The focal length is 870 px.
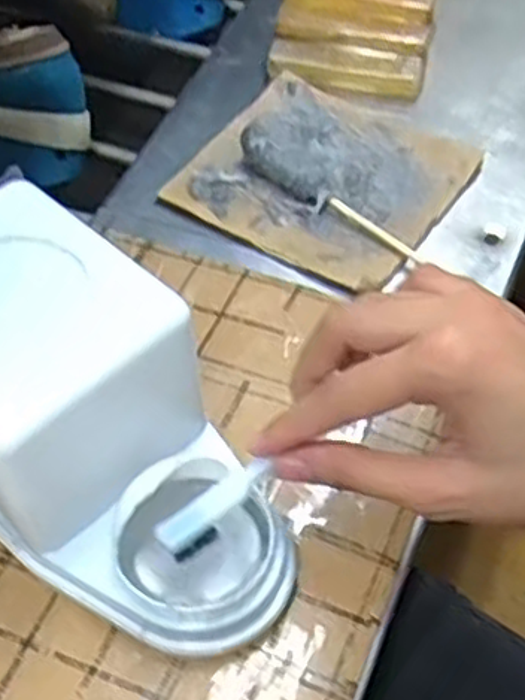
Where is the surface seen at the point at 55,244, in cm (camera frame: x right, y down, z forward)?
(-8.1, -4.0, 35.6)

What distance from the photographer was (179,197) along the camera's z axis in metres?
0.533

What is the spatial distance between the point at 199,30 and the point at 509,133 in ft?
0.929

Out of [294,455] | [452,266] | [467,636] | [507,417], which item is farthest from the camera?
[452,266]

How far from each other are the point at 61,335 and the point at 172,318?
0.041 m

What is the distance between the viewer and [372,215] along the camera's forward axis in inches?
20.69

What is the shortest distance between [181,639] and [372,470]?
0.333 feet

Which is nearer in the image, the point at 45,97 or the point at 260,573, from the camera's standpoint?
the point at 260,573

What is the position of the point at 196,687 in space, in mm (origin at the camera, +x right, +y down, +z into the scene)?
(-27, 136, 335)

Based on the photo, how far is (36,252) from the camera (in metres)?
0.353

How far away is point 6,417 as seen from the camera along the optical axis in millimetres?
305

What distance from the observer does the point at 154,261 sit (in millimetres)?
497

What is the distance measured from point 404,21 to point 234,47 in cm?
11.5

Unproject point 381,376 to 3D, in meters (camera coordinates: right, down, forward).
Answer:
(0.040, 0.010, 0.301)

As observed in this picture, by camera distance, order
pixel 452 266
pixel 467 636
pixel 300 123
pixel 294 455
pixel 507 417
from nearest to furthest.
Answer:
pixel 507 417
pixel 294 455
pixel 467 636
pixel 452 266
pixel 300 123

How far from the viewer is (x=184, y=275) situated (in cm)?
48.9

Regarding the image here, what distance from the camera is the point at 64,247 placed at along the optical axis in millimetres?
354

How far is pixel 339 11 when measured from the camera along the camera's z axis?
2.017 ft

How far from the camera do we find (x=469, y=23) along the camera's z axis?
0.675 meters

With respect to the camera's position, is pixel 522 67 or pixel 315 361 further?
pixel 522 67

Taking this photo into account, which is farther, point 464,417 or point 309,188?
point 309,188

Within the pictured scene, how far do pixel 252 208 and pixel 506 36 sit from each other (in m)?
0.253
